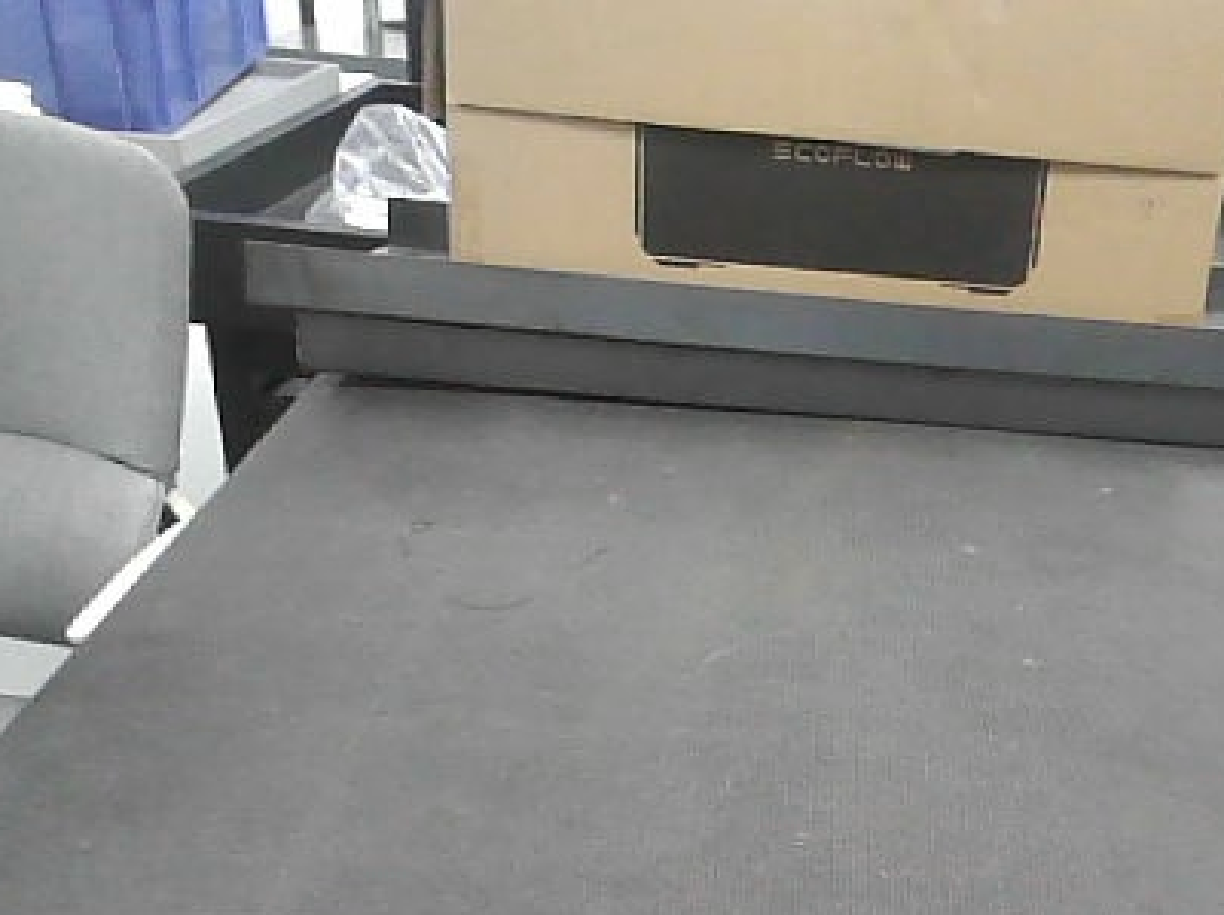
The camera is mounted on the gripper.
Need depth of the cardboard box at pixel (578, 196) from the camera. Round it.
About 89cm.
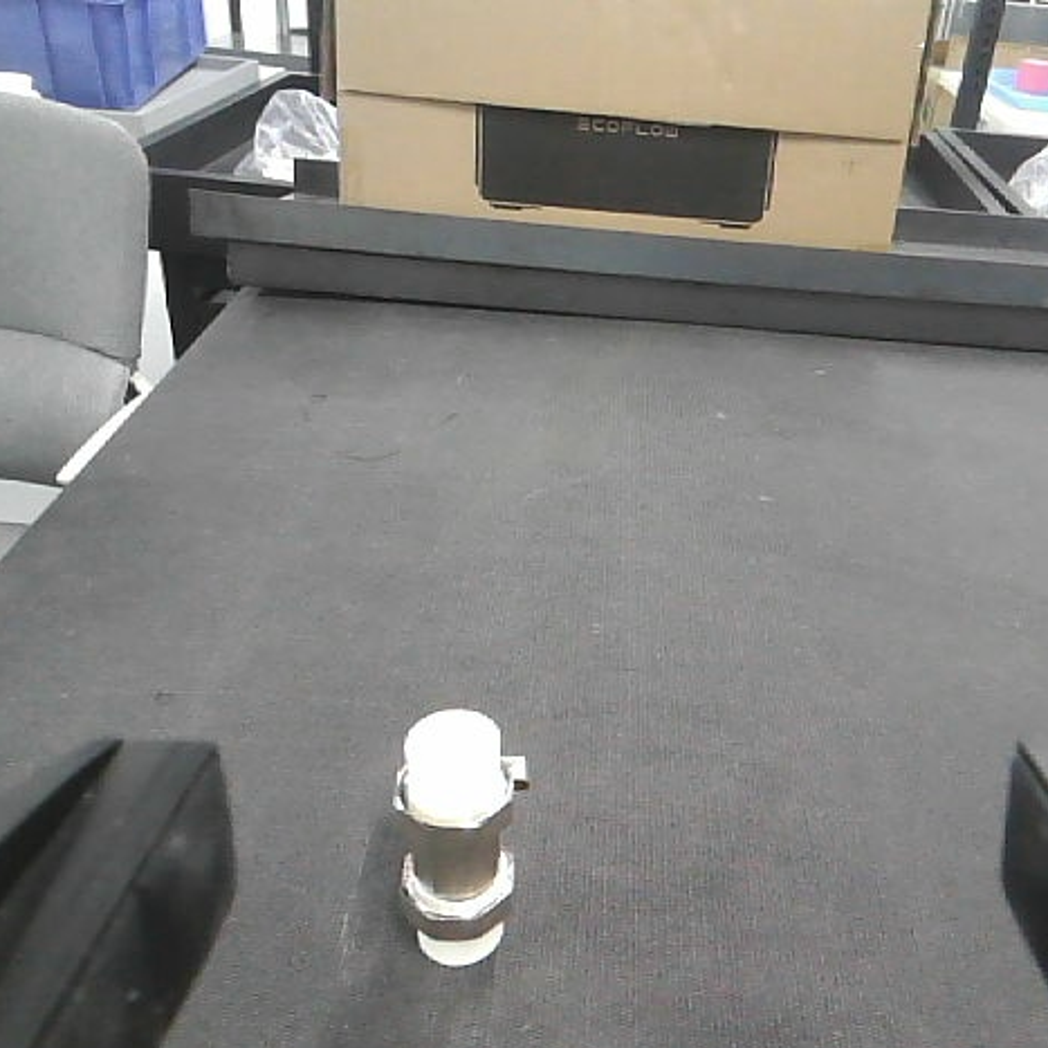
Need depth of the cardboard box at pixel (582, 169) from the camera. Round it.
About 89cm.
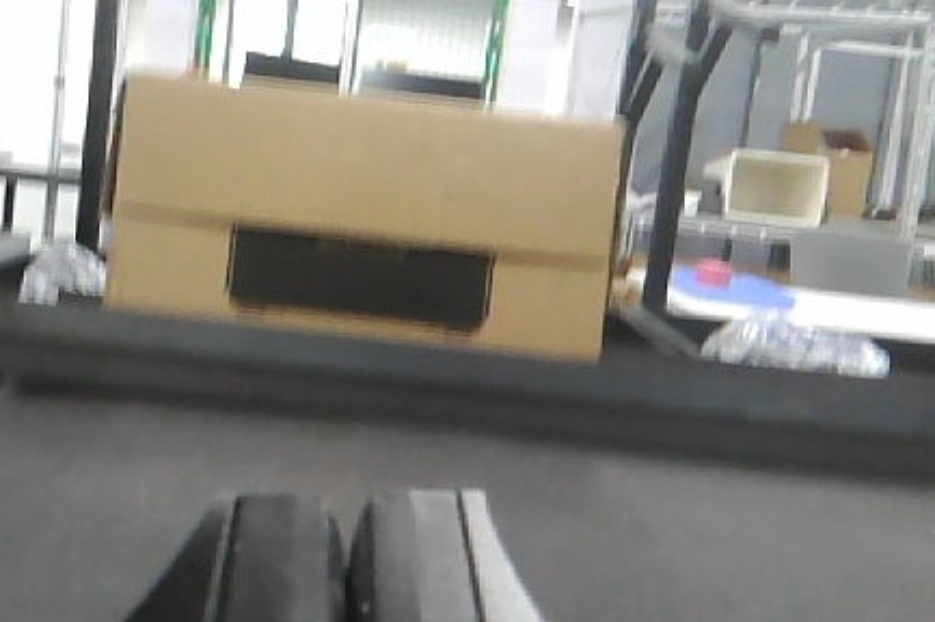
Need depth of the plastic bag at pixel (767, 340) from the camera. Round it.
About 175cm.
